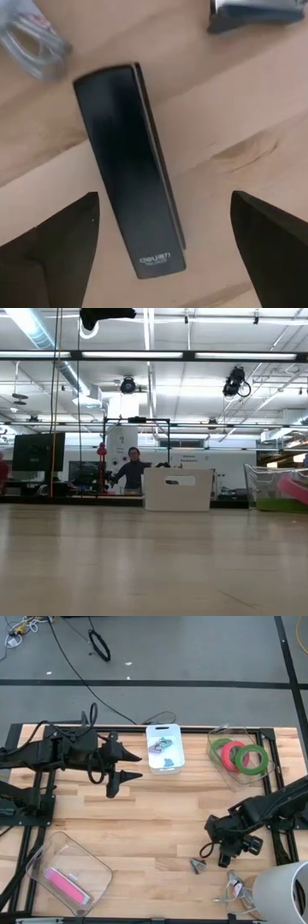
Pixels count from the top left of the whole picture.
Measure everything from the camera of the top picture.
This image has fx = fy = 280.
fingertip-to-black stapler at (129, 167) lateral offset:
left by 1.6 centimeters
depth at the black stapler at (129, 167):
12.7 centimeters
